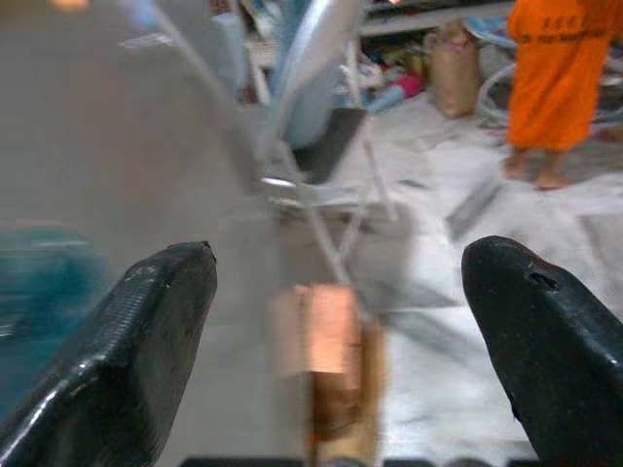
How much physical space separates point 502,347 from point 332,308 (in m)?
0.728

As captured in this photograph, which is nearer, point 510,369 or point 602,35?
point 510,369

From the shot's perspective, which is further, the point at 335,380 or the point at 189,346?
the point at 335,380

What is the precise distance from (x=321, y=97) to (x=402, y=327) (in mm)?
569

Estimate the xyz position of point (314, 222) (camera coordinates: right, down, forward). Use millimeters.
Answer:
(2, -22, 818)

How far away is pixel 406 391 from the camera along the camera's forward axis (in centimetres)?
84.6

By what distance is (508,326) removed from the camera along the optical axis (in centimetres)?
8.2

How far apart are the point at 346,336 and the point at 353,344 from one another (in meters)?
0.057

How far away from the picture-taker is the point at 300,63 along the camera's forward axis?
0.638 m

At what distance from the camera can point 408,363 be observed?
892 mm

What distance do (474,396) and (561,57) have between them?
877mm

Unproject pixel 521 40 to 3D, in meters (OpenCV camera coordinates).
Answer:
(0.559, -0.519, 1.059)

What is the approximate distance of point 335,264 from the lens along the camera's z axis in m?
0.877

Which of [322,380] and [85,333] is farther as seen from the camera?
[322,380]

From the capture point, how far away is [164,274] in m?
0.074

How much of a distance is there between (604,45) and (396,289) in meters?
0.810

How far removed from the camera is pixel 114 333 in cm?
6.0

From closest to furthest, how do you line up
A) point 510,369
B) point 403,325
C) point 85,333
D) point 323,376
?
1. point 85,333
2. point 510,369
3. point 323,376
4. point 403,325

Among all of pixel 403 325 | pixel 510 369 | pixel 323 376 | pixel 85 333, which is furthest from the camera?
pixel 403 325

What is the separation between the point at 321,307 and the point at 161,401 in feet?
2.452

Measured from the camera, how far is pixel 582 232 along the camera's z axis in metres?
1.102

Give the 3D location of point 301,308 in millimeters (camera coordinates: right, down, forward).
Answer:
(-26, 155, 808)

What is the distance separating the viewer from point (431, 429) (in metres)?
0.786
